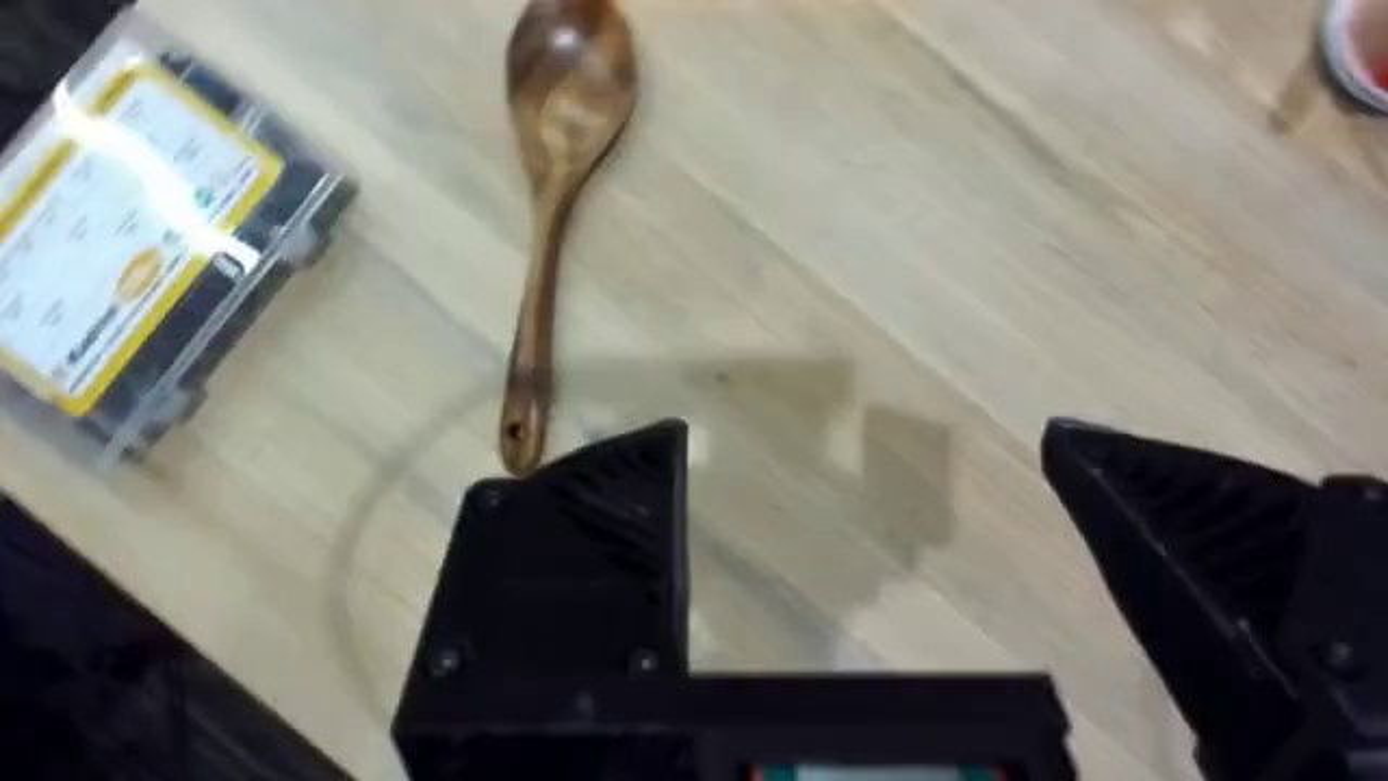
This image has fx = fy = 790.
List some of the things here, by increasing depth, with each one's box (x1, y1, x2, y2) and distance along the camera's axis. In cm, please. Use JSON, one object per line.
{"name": "clear plastic case", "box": [0, 11, 354, 464], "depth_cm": 38.6}
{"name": "brown wooden spoon", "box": [499, 0, 638, 475], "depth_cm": 41.5}

